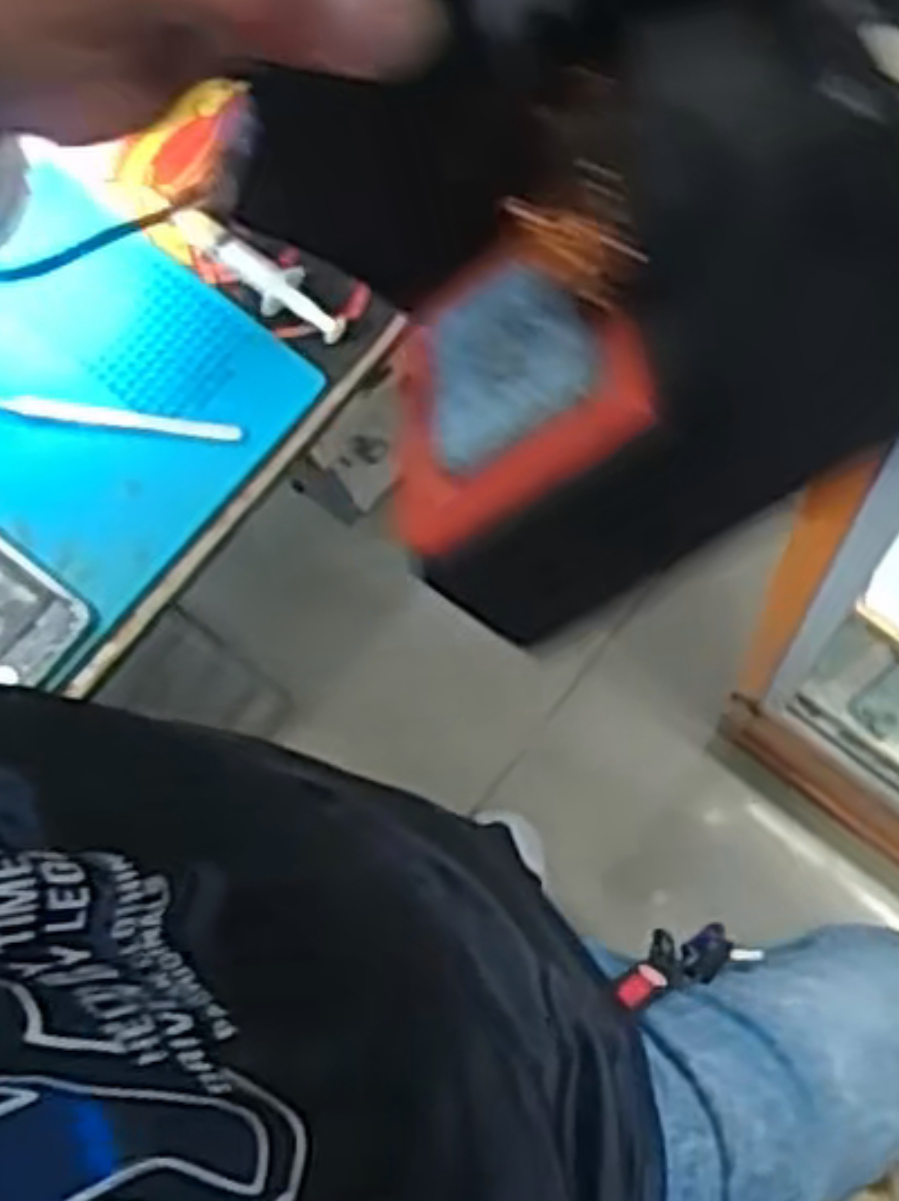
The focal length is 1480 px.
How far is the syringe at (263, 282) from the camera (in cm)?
87.6
